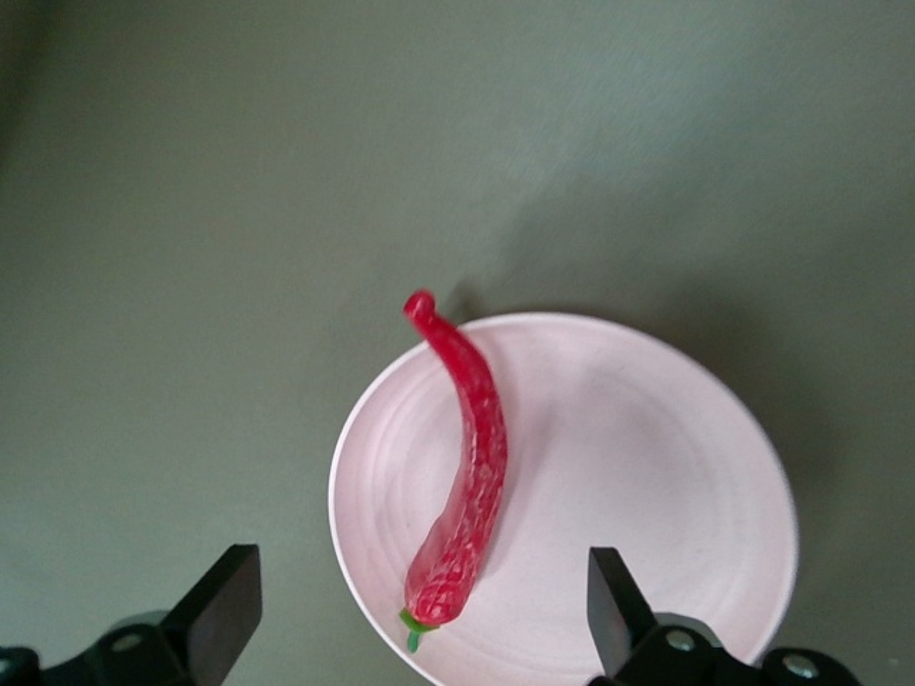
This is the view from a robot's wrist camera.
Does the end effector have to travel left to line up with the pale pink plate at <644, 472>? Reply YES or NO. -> NO
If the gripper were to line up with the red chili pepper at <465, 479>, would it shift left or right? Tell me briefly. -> The answer is right.
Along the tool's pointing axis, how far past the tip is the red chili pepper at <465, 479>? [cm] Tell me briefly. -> Approx. 7.0 cm.
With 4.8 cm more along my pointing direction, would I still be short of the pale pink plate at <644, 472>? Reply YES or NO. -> YES
